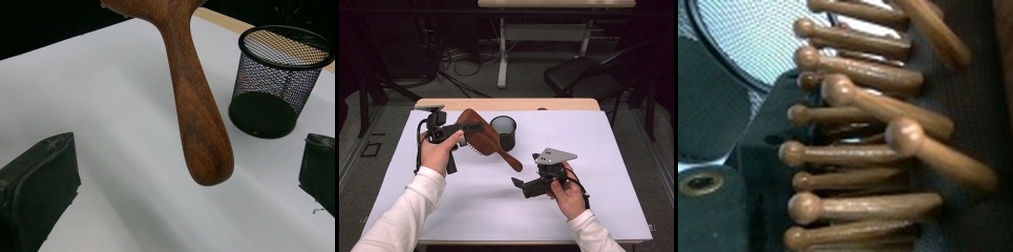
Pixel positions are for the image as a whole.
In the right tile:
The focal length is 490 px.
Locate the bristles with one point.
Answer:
[872, 140]

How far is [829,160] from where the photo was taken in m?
0.091

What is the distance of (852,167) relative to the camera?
91mm

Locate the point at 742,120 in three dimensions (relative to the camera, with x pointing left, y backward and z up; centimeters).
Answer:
(5.2, -25.9, 0.3)

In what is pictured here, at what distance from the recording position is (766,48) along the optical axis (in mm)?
283

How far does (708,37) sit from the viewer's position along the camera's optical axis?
8.35 inches

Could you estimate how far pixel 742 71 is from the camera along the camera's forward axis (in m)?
0.219

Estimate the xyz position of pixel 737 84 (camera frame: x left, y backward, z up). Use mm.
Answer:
(47, -224, 19)

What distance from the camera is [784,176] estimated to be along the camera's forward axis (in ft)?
0.309

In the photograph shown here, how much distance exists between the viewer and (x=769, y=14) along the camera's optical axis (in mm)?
273

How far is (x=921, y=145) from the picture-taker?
2.84 inches
